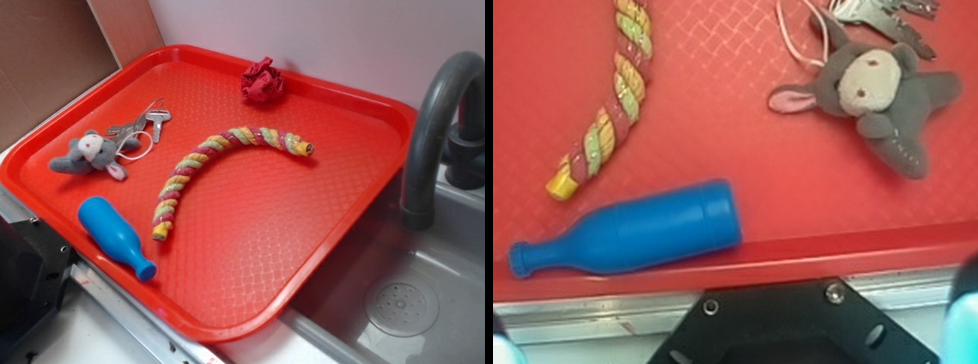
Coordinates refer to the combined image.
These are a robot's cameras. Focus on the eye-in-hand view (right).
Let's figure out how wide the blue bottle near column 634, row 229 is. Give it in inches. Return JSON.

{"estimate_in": 1.2}

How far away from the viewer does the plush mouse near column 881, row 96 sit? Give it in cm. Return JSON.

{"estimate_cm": 24.9}

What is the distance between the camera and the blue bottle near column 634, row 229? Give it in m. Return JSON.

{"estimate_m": 0.253}

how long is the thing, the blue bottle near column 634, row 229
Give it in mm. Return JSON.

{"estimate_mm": 109}

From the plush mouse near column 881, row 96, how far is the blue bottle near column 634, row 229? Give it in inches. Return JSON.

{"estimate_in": 4.9}

